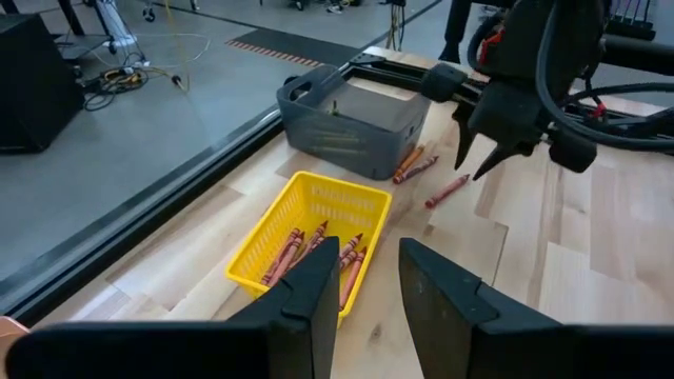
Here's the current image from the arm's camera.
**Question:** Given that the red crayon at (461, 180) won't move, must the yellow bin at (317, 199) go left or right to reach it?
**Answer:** right

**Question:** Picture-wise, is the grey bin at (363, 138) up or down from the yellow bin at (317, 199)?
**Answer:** up

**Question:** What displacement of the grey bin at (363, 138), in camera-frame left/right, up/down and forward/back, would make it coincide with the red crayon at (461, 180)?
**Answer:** right by 135 mm / down by 52 mm / forward by 30 mm

